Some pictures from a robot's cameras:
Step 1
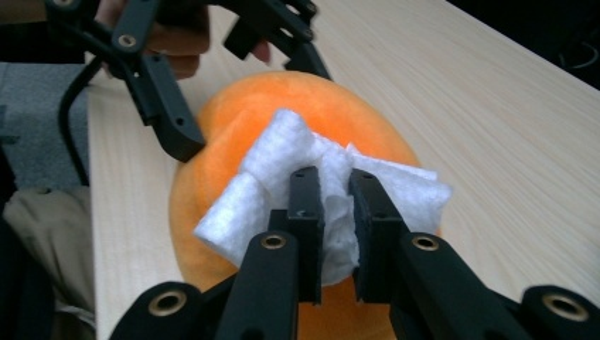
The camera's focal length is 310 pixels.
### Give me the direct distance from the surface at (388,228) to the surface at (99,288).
about 18.3 cm

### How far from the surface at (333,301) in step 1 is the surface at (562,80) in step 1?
about 51.2 cm

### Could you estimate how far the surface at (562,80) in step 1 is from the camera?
about 42.3 cm

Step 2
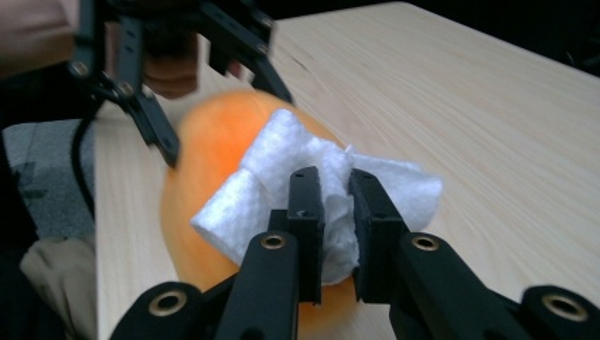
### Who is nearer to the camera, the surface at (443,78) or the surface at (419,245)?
the surface at (419,245)

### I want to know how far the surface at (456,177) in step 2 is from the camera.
about 26.9 cm

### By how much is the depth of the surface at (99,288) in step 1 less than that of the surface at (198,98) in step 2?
18.8 cm

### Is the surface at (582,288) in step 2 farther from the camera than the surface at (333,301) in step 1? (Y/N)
Y

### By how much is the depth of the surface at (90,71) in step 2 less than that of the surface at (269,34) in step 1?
2.6 cm

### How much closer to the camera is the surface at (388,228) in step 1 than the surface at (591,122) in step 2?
25.9 cm

